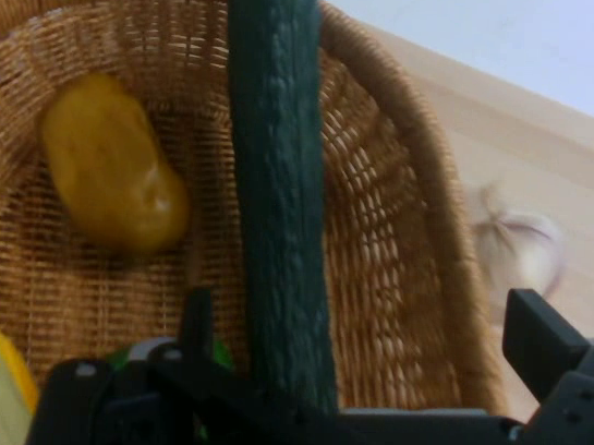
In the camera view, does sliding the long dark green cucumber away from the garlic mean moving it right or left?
Left.
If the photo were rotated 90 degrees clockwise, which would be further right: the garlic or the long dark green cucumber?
The long dark green cucumber.
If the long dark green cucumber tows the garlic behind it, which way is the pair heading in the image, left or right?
Left.
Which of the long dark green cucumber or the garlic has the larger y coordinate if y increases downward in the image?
The garlic.
